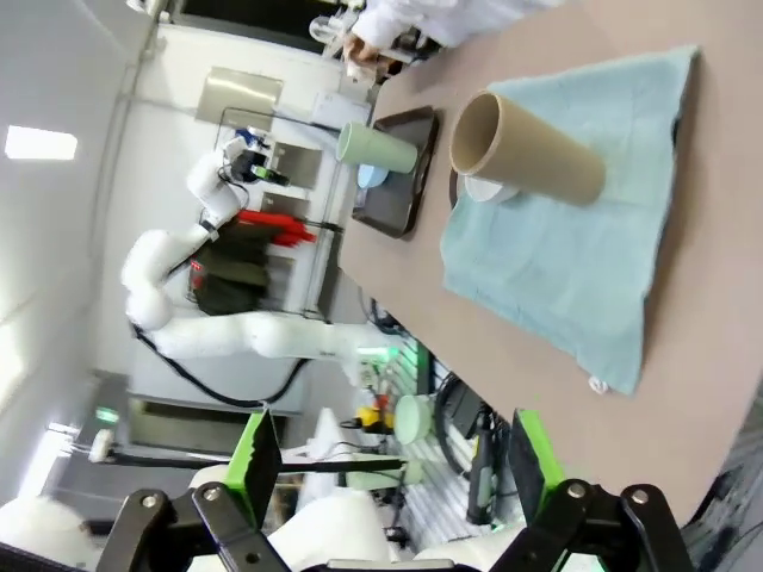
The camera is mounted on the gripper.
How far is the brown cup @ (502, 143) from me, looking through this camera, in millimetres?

354 millimetres.

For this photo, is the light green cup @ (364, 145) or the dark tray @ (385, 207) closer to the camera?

The light green cup.

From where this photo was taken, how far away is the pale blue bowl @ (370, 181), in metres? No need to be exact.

1.00 metres.

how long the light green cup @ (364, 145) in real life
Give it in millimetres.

174 millimetres.

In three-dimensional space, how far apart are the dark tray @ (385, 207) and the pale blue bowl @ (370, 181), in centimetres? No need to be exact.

7 centimetres.

